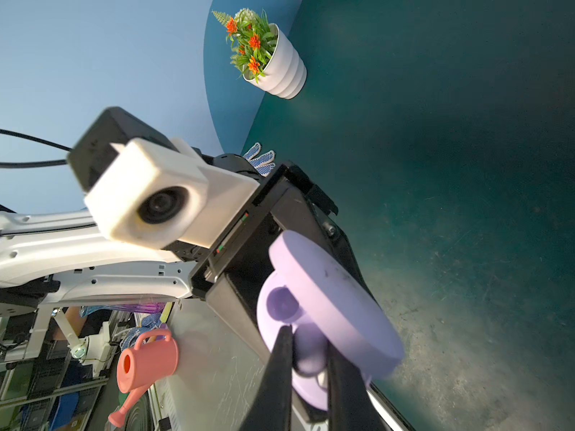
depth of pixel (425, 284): 32 cm.
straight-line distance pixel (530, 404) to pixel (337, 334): 31 cm.
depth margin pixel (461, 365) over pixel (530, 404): 4 cm.
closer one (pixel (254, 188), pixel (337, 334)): Pixel (337, 334).
